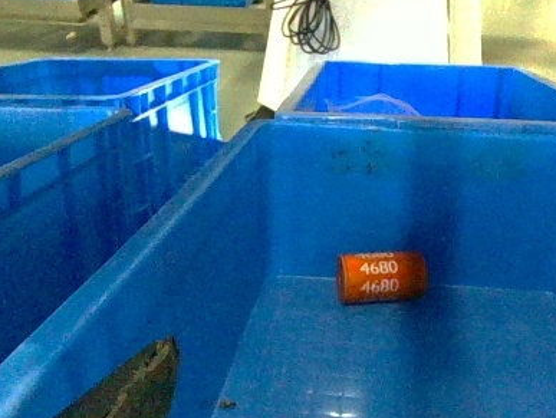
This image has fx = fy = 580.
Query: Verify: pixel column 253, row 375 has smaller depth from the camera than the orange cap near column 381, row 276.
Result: Yes
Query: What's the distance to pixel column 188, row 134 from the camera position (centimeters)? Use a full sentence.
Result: The camera is separated from pixel column 188, row 134 by 87 centimeters.
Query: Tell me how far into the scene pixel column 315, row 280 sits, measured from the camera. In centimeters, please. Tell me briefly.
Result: Pixel column 315, row 280 is at a depth of 57 centimeters.
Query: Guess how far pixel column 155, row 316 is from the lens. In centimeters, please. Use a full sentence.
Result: The distance between the lens and pixel column 155, row 316 is 28 centimeters.
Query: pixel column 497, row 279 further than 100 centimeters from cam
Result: No
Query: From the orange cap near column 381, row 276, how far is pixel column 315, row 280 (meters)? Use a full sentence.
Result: Measured in 3D, the distance from the orange cap near column 381, row 276 to pixel column 315, row 280 is 0.08 meters.
